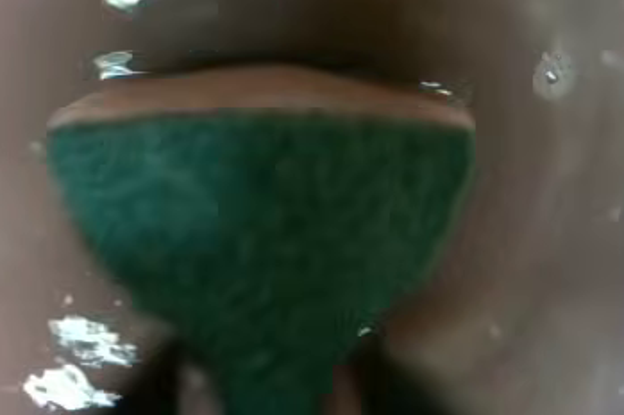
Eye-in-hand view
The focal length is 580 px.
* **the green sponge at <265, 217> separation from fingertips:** 3.1 centimeters
